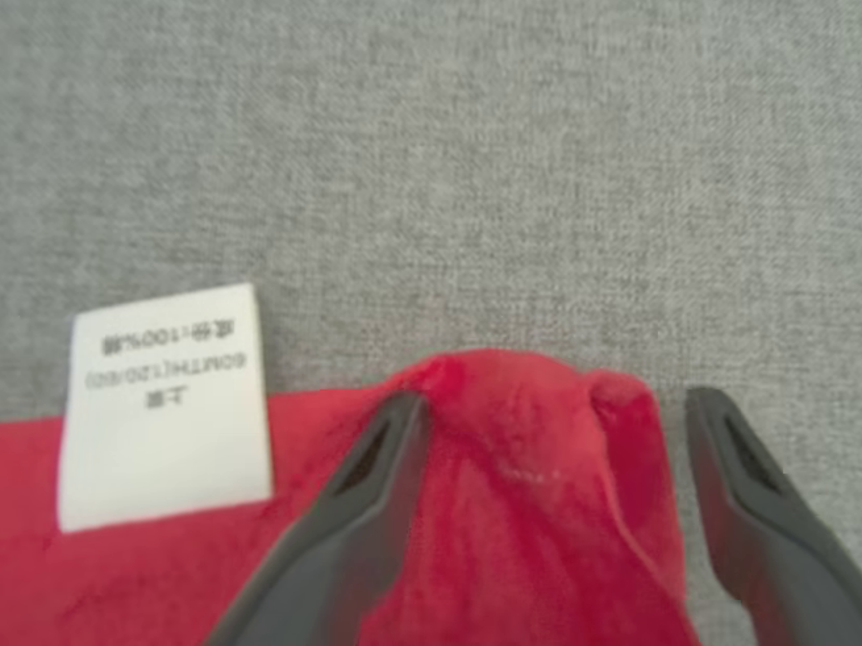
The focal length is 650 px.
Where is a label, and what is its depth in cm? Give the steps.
Position in the image: (165, 421)
Edges: (140, 301), (173, 513)
Apparent size = sqrt((173 - 140)^2 + (513 - 301)^2) = 215 px
Actual size: about 3.1 cm
Depth = focal length * actual size / apparent size = 650 * 3.1 / 215 = 9.4 cm
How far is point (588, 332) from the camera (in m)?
0.11
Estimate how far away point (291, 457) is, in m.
0.09
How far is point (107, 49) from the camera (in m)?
0.10
